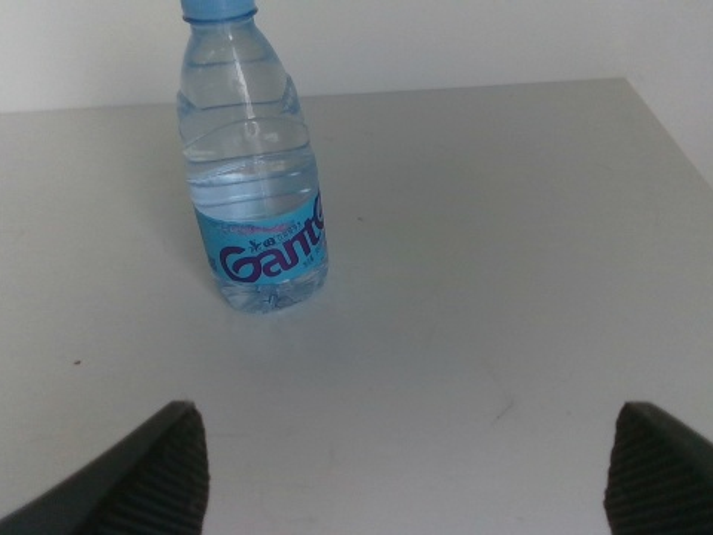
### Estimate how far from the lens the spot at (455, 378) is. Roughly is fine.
I'd estimate 32 centimeters.

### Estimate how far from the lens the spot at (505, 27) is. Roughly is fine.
I'd estimate 60 centimeters.

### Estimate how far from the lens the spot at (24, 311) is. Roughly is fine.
I'd estimate 39 centimeters.

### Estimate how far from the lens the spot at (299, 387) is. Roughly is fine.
I'd estimate 32 centimeters.

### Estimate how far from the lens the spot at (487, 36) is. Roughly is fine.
I'd estimate 60 centimeters.

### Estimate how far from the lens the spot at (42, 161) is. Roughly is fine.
I'd estimate 56 centimeters.

